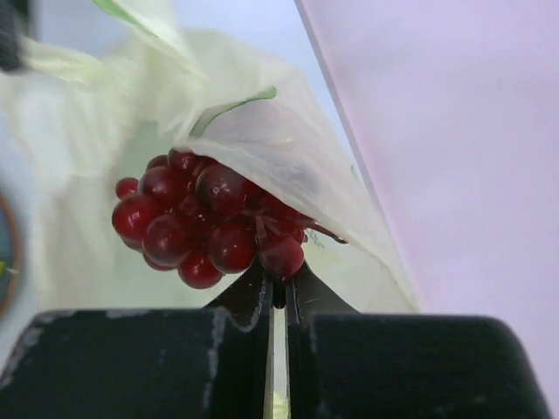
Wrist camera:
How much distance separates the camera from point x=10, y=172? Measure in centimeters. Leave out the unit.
31.0

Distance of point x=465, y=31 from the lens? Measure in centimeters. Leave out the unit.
41.0

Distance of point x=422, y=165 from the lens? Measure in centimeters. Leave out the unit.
51.2

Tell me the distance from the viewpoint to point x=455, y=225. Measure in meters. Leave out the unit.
0.506

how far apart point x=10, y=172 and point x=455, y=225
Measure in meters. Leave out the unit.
0.546

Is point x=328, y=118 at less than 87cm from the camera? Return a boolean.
true

